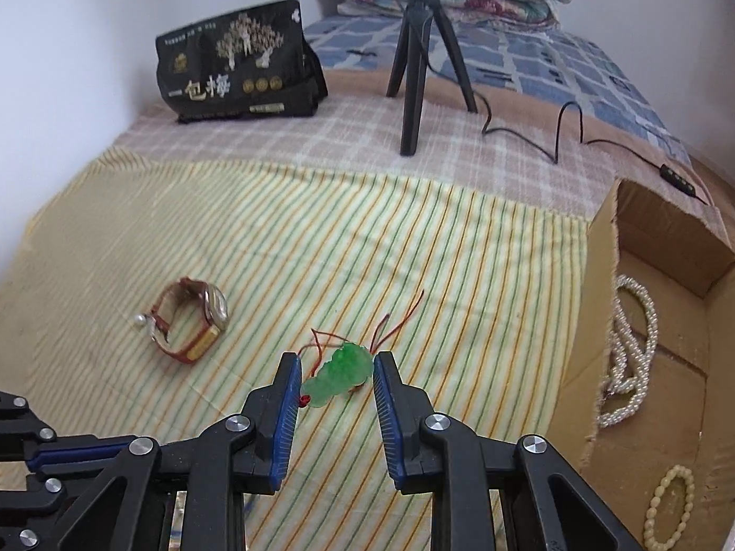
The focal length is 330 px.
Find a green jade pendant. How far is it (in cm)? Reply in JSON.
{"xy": [350, 366], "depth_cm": 11.9}
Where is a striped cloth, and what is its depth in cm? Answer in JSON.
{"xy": [301, 249], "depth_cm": 23.5}
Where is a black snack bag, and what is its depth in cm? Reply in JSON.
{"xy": [248, 62], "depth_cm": 32.0}
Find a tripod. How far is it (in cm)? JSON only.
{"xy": [423, 7], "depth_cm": 21.8}
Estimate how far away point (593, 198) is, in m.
0.235
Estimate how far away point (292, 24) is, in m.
0.276
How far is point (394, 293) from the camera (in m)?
0.207
